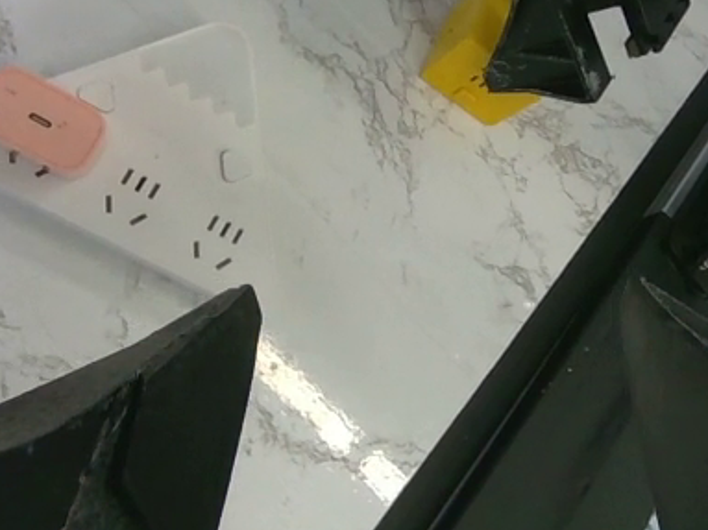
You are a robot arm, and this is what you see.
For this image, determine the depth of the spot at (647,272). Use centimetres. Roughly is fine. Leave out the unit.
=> 49
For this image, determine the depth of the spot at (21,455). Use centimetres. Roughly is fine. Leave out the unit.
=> 7
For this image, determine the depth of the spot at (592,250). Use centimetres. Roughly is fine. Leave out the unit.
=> 48
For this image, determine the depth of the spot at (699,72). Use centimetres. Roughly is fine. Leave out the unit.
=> 56
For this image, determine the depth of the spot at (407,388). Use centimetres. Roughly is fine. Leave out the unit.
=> 40
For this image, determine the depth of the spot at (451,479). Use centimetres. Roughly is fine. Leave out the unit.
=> 41
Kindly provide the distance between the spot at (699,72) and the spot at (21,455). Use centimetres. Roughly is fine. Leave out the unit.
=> 61
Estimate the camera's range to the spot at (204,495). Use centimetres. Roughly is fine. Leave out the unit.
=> 12
